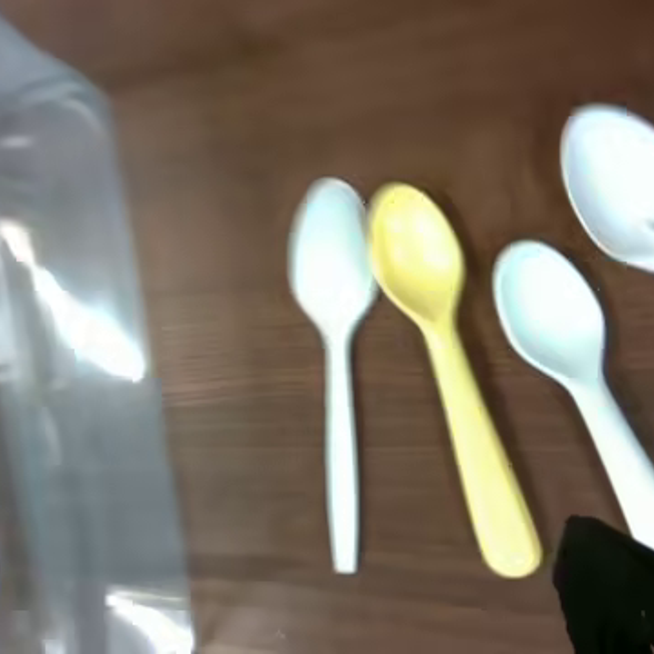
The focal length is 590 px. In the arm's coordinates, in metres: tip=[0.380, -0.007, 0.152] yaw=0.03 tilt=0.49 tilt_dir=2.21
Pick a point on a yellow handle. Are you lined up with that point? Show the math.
Yellow handle: pixel (498, 509)
Where the gripper would land: (386, 395)
Offset right in the image ~ 0.046 m
Offset up in the image ~ -0.042 m
Image right, in the arm's axes = (cos(yaw), sin(yaw)) = (cos(0.03), sin(0.03)) = (1.000, 0.030)
Image up, in the arm's axes = (-sin(yaw), cos(yaw)) = (-0.030, 1.000)
Move = offset right * image right + offset up * image up = 0.046 * (1.000, 0.030) + (-0.042) * (-0.030, 1.000) = (0.047, -0.041) m
Goal = tip + move = (0.380, -0.007) + (0.047, -0.041) = (0.427, -0.048) m
Length of the move = sqrt(0.047**2 + (-0.041)**2) = 0.062 m
Lined up (within 0.02 m)? 0.062 >= 0.02, so no
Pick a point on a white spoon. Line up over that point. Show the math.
White spoon: pixel (631, 182)
Where the gripper would land: (386, 395)
Offset right in the image ~ 0.090 m
Offset up in the image ~ 0.083 m
Image right, in the arm's axes = (cos(yaw), sin(yaw)) = (cos(0.03), sin(0.03)) = (1.000, 0.030)
Image up, in the arm's axes = (-sin(yaw), cos(yaw)) = (-0.030, 1.000)
Move = offset right * image right + offset up * image up = 0.090 * (1.000, 0.030) + 0.083 * (-0.030, 1.000) = (0.088, 0.086) m
Goal = tip + move = (0.380, -0.007) + (0.088, 0.086) = (0.468, 0.079) m
Length of the move = sqrt(0.088**2 + 0.086**2) = 0.123 m
Already lined up (within 0.02 m)? 0.123 >= 0.02, so no
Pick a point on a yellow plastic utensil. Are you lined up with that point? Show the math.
Yellow plastic utensil: pixel (416, 257)
Where the gripper would land: (386, 395)
Offset right in the image ~ 0.013 m
Offset up in the image ~ 0.058 m
Image right, in the arm's axes = (cos(yaw), sin(yaw)) = (cos(0.03), sin(0.03)) = (1.000, 0.030)
Image up, in the arm's axes = (-sin(yaw), cos(yaw)) = (-0.030, 1.000)
Move = offset right * image right + offset up * image up = 0.013 * (1.000, 0.030) + 0.058 * (-0.030, 1.000) = (0.011, 0.058) m
Goal = tip + move = (0.380, -0.007) + (0.011, 0.058) = (0.391, 0.051) m
Length of the move = sqrt(0.011**2 + 0.058**2) = 0.059 m
Lined up (within 0.02 m)? 0.059 >= 0.02, so no
